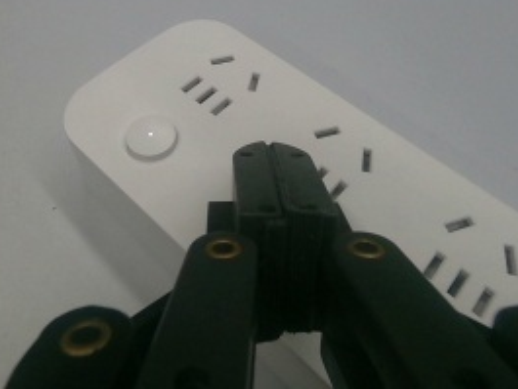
The camera is separated from the round button @ (151, 135) by 12.4 cm.
From the image, the width of the round button @ (151, 135) is estimated at 1.5 cm.
The vector from the power strip @ (393, 184) to the round button @ (151, 135) has a length of 7.0 cm.
